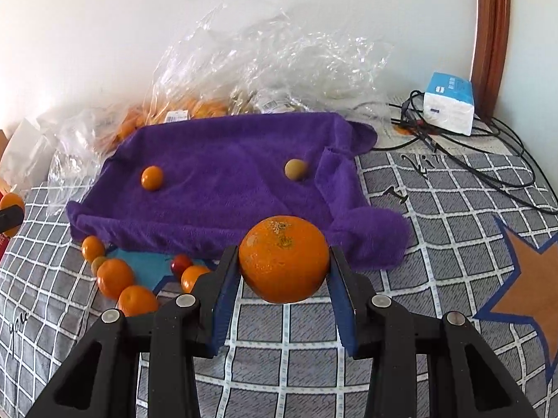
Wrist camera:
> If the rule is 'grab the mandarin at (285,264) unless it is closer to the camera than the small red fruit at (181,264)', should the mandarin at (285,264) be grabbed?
no
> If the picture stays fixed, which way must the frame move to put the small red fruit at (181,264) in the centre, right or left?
left
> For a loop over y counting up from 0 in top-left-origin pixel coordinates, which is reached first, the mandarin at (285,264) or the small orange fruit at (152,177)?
the small orange fruit
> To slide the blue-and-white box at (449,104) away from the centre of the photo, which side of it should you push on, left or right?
left
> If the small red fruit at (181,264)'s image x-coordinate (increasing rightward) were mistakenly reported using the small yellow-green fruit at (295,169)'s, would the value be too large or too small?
too large
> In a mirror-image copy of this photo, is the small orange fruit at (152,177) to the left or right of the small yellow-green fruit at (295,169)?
right
